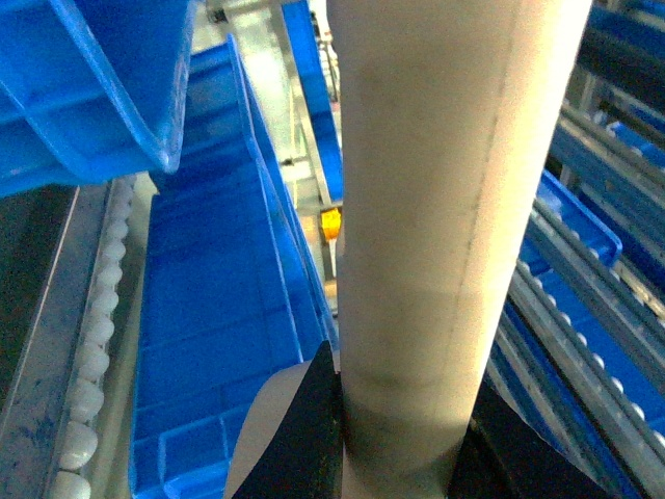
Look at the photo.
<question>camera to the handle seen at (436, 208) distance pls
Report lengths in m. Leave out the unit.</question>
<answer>0.055</answer>
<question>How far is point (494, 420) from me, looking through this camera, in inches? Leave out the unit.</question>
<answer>2.7</answer>
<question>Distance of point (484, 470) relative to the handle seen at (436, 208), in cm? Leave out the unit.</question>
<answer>4.4</answer>
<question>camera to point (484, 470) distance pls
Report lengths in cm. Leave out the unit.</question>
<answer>6.7</answer>
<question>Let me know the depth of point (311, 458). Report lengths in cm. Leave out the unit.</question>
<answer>6.2</answer>
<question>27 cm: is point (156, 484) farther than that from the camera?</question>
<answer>yes</answer>
